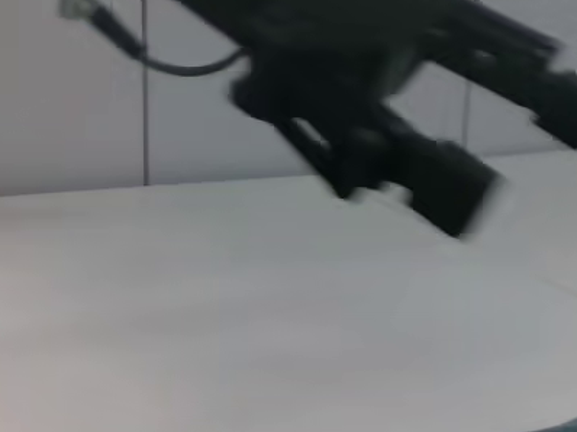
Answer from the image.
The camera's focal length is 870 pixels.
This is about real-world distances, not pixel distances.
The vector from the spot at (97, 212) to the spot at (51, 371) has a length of 0.325 m.
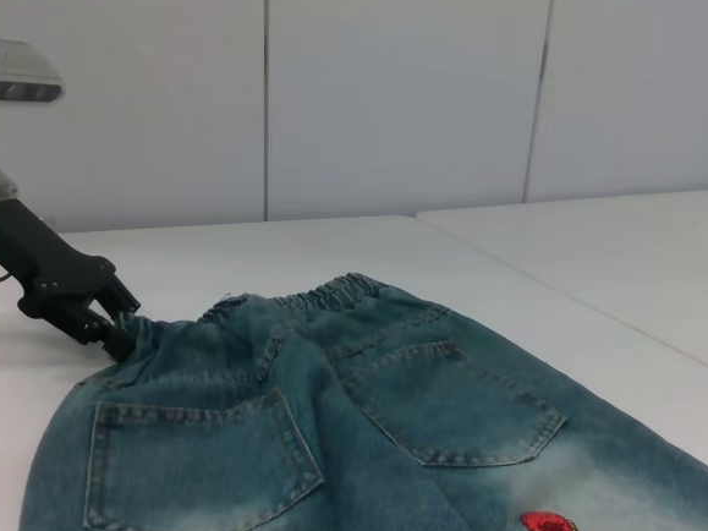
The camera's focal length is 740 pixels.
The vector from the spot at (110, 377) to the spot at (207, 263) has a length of 0.280 m.
